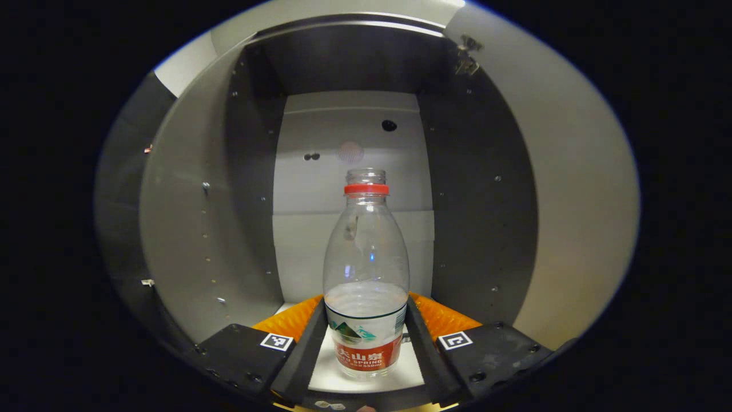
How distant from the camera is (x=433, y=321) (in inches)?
3.30

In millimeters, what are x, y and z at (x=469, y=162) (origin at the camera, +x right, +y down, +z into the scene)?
(160, -79, 241)

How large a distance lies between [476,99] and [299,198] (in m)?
0.385

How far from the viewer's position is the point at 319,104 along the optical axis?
391mm

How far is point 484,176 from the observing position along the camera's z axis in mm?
211

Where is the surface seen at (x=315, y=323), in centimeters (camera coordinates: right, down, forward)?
(-3.0, 8.0, 8.7)

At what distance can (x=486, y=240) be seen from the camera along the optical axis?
0.680ft

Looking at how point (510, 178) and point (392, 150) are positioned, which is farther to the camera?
point (392, 150)

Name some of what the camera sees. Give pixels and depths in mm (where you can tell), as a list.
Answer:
- bottle (366, 280): 95 mm
- cabinet (189, 229)

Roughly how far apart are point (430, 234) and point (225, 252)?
383 mm

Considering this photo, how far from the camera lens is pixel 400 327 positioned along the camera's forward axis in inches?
4.05

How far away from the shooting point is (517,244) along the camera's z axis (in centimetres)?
14.7

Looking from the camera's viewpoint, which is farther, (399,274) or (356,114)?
(356,114)

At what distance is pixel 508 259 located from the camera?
159mm

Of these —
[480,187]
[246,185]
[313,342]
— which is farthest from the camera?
[246,185]

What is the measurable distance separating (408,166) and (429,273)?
0.282 meters

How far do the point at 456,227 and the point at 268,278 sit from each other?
0.371 meters

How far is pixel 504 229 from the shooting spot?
0.172 m
